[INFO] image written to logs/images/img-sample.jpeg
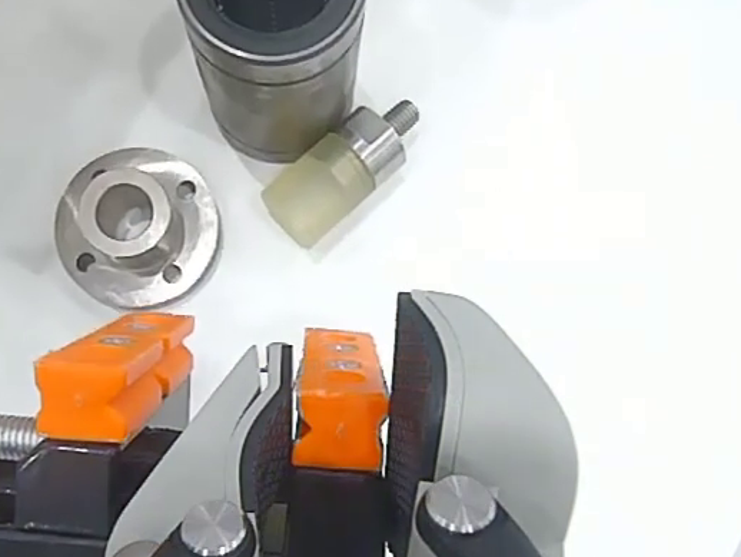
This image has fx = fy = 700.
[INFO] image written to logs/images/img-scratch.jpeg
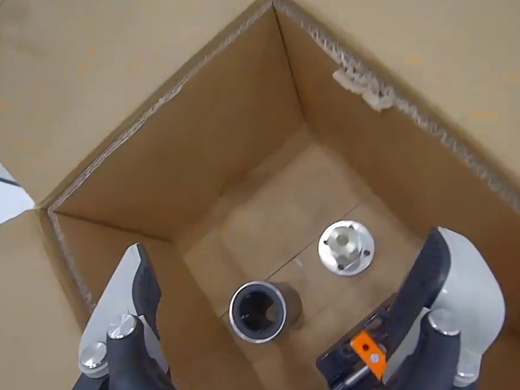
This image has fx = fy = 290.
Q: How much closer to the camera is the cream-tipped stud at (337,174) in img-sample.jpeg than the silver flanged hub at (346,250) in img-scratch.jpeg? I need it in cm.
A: 5.6
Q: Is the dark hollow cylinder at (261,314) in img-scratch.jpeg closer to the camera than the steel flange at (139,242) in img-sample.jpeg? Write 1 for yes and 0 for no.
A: 0
